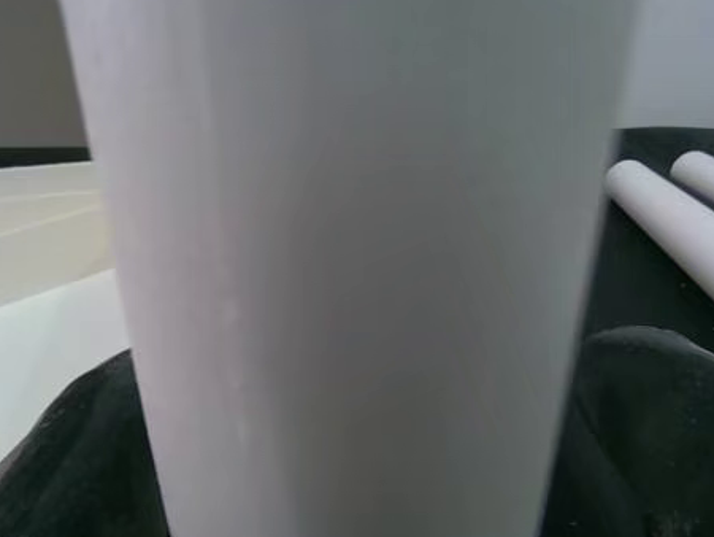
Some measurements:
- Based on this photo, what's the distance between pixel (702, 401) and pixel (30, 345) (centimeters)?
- 25.5 centimetres.
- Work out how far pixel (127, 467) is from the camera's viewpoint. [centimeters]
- 6.5 centimetres.
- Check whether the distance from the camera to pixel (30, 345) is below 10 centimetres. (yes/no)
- No.
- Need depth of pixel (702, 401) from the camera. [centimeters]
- 7.0 centimetres.
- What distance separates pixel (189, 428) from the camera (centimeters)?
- 6.1 centimetres.
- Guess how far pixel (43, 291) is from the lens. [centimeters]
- 29.6 centimetres.
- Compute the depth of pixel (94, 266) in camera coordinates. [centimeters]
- 30.9 centimetres.
